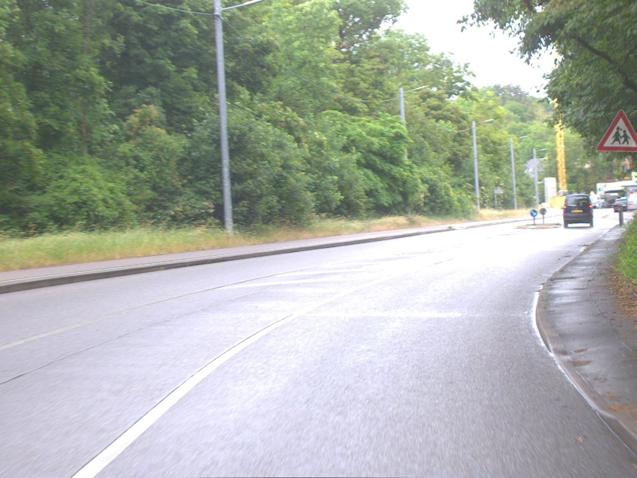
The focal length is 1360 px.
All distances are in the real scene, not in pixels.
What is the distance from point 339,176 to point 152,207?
22.6 m

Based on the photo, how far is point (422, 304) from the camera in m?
21.7

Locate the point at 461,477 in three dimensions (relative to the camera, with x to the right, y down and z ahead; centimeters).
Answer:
(85, 141, 815)

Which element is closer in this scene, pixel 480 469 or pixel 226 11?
pixel 480 469

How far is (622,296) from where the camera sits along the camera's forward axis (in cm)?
2078

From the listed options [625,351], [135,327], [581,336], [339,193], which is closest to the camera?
[625,351]

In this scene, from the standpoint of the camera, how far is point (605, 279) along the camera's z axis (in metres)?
25.8

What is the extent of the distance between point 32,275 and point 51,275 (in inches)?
20.9

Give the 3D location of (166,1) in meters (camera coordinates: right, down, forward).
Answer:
(-5.77, -8.92, 51.58)

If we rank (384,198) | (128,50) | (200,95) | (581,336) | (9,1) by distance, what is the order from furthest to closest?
(384,198) → (200,95) → (128,50) → (9,1) → (581,336)

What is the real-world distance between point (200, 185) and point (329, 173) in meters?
18.2

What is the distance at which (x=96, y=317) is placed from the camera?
1847 cm

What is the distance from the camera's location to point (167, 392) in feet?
37.5

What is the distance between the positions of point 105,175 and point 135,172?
2085 millimetres

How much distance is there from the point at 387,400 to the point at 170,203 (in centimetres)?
3767

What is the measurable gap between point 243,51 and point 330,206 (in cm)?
1057

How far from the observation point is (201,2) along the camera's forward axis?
51453mm

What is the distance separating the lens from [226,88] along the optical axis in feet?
188

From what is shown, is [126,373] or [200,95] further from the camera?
[200,95]

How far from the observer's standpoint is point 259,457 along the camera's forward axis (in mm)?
8543

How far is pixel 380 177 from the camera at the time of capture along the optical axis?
254 ft

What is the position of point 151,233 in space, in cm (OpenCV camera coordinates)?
(-508, -18, 4138)
